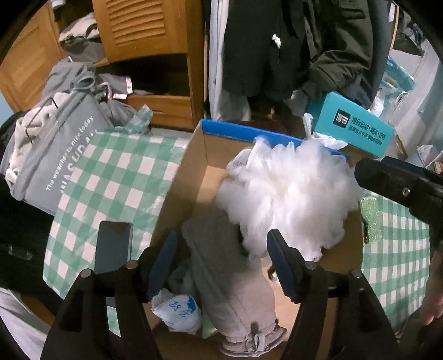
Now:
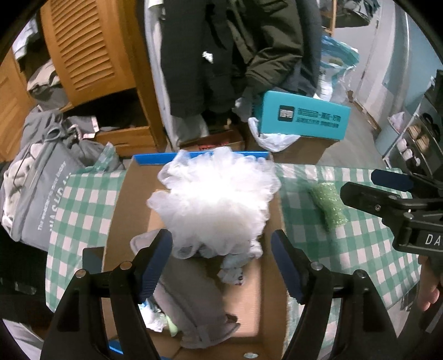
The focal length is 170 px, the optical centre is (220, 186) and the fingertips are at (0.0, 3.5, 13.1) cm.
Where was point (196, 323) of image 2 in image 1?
[247, 326]
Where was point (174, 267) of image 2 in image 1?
[229, 260]
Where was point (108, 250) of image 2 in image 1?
[157, 228]
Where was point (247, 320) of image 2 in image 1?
[286, 324]
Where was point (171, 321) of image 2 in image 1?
[210, 322]
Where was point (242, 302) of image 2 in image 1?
[285, 305]
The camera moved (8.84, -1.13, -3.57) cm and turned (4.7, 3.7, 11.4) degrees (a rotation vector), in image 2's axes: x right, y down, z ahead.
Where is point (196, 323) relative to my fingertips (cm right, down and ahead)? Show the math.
In image 1: (247, 326)
Lens distortion: too large to triangulate
Depth ≈ 17.0 cm
Right of the camera ≈ -3.2 cm
Down from the camera ≈ 18.1 cm
From the fingertips = (right, down, depth) − fingertips = (-3.2, 18.1, 17.0) − (0.0, 3.5, 13.1) = (-3.2, 14.6, 3.9) cm
Would the fingertips close on that exact spot? no
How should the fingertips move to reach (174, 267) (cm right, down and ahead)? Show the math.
In image 1: (229, 260)
Lens distortion: too large to triangulate
Depth ≈ 21.7 cm
Right of the camera ≈ -6.7 cm
Down from the camera ≈ 11.5 cm
From the fingertips = (right, down, depth) − fingertips = (-6.7, 11.5, 21.7) − (0.0, 3.5, 13.1) = (-6.7, 8.0, 8.6) cm
Would the fingertips close on that exact spot? no
